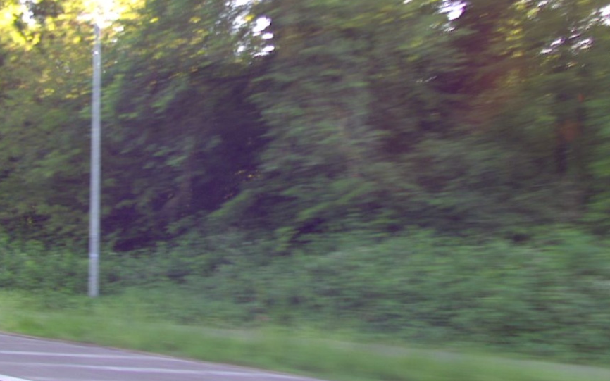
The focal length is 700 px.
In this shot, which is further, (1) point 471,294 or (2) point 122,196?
(2) point 122,196

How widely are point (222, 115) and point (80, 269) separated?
238 inches

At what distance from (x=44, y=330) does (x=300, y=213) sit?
8589 millimetres

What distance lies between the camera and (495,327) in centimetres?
1216

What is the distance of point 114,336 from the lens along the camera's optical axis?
10.7m

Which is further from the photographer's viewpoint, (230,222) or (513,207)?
(230,222)

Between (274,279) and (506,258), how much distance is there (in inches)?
182

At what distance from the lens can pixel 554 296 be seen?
1278cm

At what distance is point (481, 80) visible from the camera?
27.8m

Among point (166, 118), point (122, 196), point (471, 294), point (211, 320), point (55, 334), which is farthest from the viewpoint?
point (122, 196)

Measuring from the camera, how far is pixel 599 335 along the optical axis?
11353 millimetres

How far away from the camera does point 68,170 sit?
778 inches

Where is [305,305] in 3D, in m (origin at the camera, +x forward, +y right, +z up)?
(14.12, -0.02, -2.21)

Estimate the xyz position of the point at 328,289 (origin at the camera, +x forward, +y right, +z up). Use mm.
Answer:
(14336, 436, -1921)

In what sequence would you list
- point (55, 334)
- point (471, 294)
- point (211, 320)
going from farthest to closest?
point (211, 320), point (471, 294), point (55, 334)

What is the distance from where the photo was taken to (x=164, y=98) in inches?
720

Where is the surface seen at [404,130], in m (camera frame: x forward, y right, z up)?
(20.16, 2.61, 1.57)

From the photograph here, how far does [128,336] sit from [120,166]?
10.9 meters

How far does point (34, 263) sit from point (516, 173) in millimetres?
13033

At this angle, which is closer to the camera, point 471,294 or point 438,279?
point 471,294

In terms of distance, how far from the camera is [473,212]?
57.5 feet

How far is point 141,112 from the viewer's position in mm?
17567

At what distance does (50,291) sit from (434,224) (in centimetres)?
997
